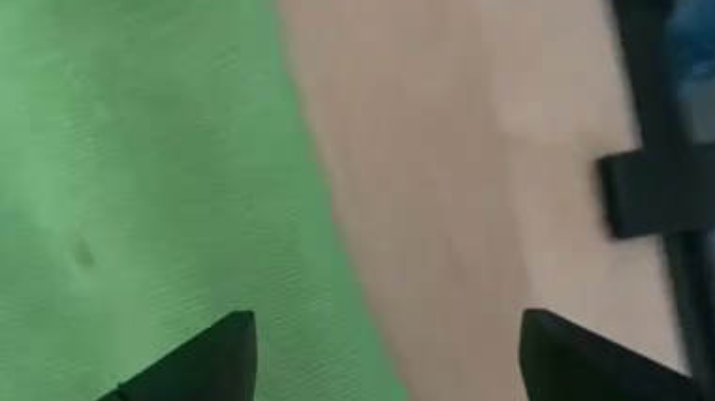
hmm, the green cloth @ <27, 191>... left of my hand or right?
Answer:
Left.
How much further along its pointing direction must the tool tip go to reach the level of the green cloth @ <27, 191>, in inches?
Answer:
2in.
